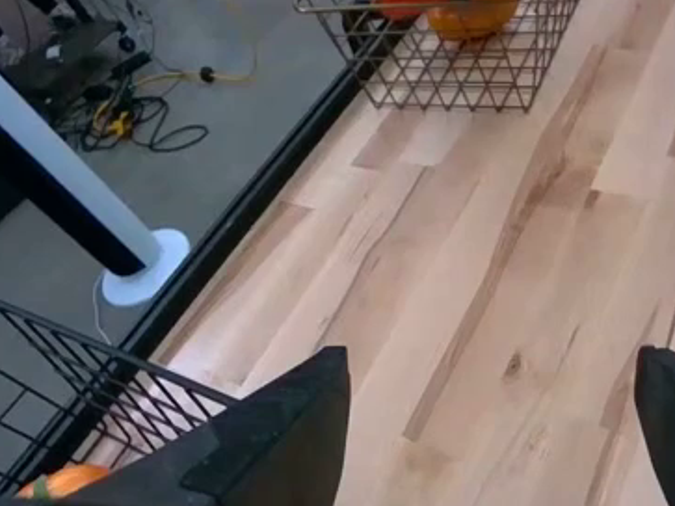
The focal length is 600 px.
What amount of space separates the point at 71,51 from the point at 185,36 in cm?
52.9

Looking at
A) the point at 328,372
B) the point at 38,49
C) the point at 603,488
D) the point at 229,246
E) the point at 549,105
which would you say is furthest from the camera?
the point at 38,49

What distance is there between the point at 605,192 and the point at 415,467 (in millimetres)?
237

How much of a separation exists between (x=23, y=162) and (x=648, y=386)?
1.77m

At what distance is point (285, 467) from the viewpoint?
0.252 feet

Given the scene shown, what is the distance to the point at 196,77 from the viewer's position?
2759mm

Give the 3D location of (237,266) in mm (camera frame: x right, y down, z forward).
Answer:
(-82, 12, 527)

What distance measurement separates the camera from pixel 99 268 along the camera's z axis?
2.10m

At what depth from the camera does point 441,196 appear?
48.3cm

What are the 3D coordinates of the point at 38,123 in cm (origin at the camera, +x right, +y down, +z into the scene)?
(-73.5, -32.2, 165.1)

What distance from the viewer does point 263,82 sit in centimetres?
250.1

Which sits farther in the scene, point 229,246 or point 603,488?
point 229,246

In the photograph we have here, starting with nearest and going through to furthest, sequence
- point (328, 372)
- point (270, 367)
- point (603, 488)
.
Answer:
point (328, 372)
point (603, 488)
point (270, 367)

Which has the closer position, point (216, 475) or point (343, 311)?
point (216, 475)

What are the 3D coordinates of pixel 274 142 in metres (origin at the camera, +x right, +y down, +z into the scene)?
(-0.212, -0.388, 2.196)

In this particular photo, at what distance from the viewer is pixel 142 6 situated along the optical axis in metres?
3.42

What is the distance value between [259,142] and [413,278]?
1.87m

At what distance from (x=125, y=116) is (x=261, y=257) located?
2.41 m

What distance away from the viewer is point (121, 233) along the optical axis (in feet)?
6.17

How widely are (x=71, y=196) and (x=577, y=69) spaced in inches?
60.40

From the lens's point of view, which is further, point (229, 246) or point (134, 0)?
point (134, 0)

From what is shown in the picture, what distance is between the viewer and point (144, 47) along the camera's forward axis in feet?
10.38

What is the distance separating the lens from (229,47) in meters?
2.82
